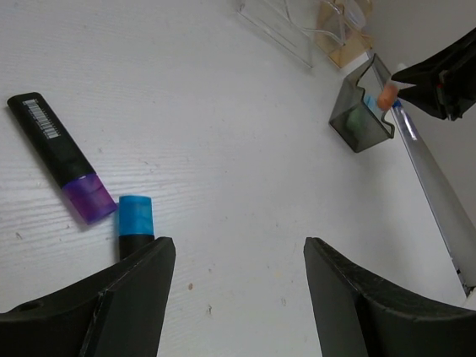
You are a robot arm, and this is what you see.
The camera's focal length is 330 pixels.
- estimated depth of the blue cap at pixel <135, 207> (centimetres): 26
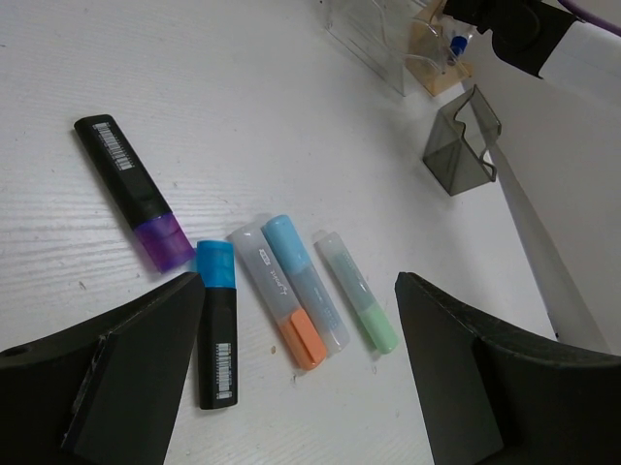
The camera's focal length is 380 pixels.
- estimated depth of the blue cap at pixel <214, 254> (centimetres): 25
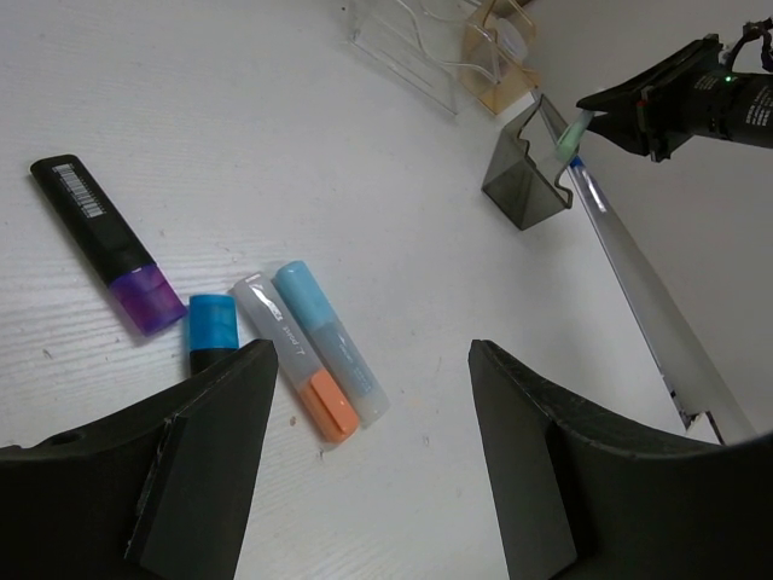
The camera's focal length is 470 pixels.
- estimated depth of the orange-ended marker at pixel <331, 411> (centimetres): 29
